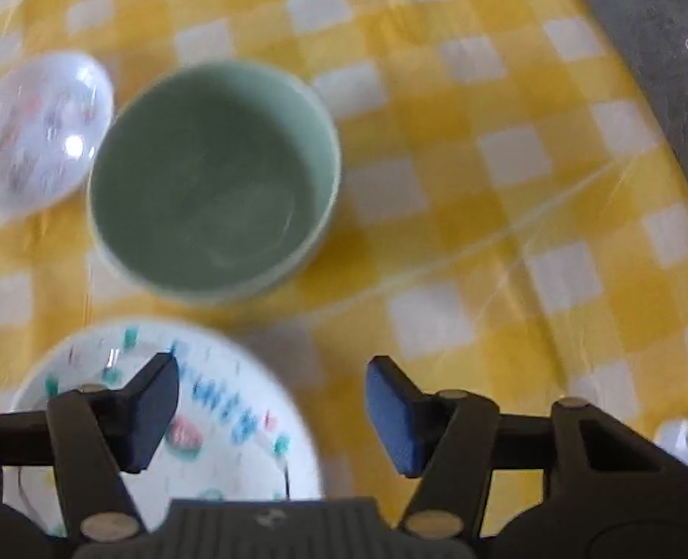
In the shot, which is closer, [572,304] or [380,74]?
[572,304]

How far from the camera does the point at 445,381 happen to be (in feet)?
0.73

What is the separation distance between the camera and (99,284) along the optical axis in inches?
9.44

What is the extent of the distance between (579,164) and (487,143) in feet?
0.15

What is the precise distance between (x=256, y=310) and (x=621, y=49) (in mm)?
762

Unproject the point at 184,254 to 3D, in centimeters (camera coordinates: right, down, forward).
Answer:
(-6.7, -1.0, 22.7)

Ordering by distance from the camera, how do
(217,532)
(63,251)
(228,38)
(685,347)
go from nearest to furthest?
(217,532) < (685,347) < (63,251) < (228,38)

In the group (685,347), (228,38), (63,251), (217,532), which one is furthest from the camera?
(228,38)

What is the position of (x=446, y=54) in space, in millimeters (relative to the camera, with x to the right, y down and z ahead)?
(54, -111, 258)

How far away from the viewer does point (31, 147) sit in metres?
0.26

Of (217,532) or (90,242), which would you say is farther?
(90,242)

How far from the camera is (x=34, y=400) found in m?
0.22

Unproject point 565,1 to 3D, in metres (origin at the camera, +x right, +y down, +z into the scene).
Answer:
(0.129, -0.151, 0.264)

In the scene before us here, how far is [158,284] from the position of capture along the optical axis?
0.622 ft

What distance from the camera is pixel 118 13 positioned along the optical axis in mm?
279

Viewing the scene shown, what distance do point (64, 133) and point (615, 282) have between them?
0.28 meters

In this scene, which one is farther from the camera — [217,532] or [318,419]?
[318,419]

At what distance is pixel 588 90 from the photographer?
0.25 meters

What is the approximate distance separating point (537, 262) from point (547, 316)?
0.95 inches

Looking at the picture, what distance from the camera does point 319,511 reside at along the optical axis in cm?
6.0

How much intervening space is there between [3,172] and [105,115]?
0.07 meters

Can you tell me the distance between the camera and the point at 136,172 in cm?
21.2

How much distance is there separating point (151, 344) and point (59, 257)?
2.87 inches
